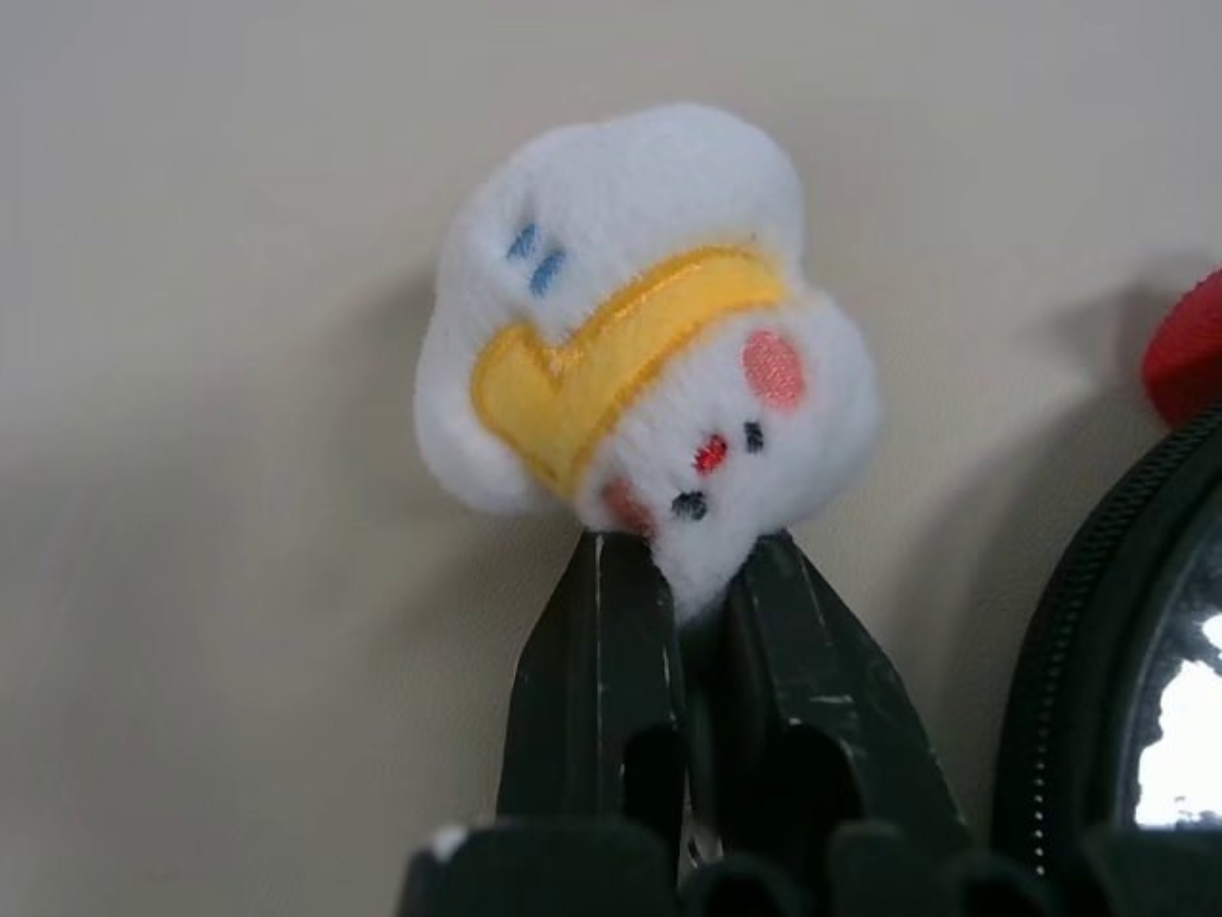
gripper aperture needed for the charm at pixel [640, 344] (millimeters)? roughly 54 mm
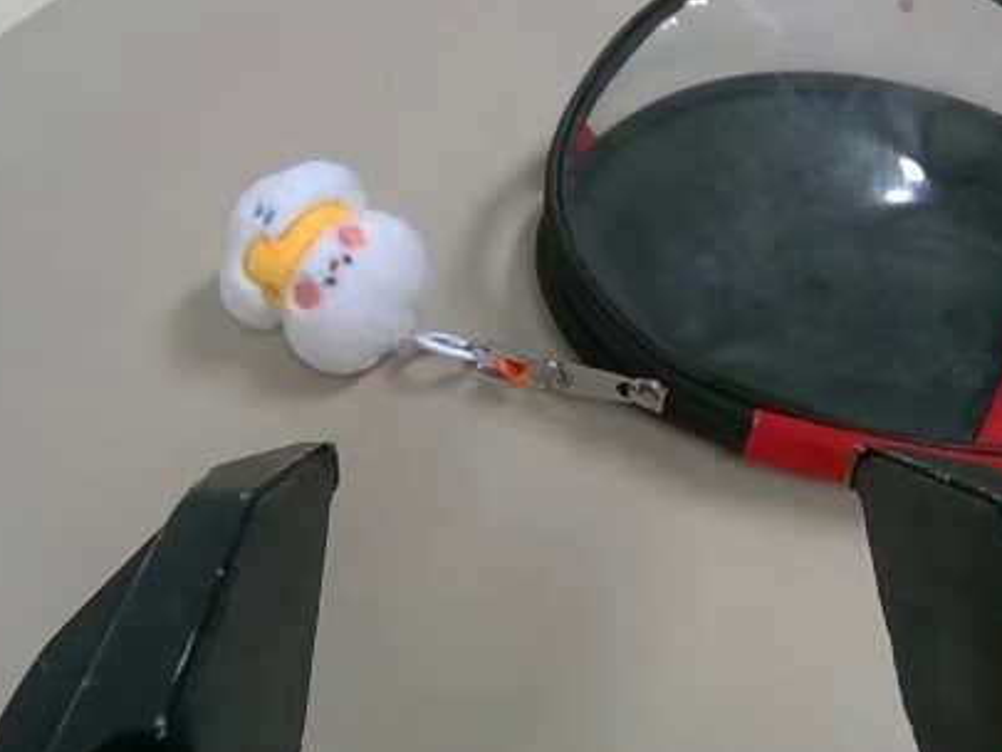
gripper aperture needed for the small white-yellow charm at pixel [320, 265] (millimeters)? roughly 57 mm
